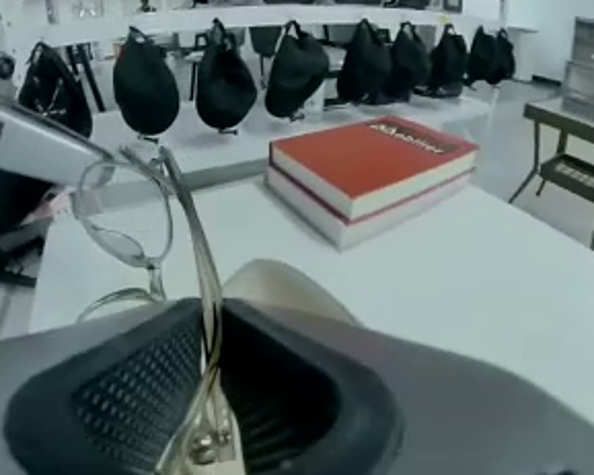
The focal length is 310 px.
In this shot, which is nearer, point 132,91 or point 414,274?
point 414,274

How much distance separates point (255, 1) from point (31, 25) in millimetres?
611

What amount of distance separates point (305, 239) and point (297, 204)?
54mm

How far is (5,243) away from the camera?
37.85 inches

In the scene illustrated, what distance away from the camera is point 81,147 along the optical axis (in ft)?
0.458

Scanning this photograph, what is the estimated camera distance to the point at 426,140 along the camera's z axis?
41.9cm

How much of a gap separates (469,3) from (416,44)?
857mm

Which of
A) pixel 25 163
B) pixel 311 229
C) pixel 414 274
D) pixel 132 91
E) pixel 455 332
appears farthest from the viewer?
pixel 132 91

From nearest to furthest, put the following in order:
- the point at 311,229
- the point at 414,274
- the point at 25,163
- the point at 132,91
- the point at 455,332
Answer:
the point at 25,163, the point at 455,332, the point at 414,274, the point at 311,229, the point at 132,91

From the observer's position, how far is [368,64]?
78.1cm

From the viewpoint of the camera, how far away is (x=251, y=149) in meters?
0.830

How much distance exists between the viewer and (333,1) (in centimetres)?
84.5

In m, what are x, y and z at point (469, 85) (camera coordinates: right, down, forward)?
(0.802, -0.614, 1.237)

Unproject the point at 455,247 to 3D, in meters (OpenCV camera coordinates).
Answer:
(0.184, 0.018, 0.367)

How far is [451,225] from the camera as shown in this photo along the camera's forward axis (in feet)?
1.307

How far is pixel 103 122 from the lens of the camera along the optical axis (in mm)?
863

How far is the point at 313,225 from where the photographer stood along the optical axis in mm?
385

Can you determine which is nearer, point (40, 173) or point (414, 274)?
point (40, 173)

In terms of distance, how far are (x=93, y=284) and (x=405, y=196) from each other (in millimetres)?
347

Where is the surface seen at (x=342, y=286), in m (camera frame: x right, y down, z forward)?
(0.044, 0.048, 0.319)

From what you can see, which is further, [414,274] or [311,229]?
[311,229]

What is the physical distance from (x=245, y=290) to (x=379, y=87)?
0.812m

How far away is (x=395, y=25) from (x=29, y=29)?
102.4 cm
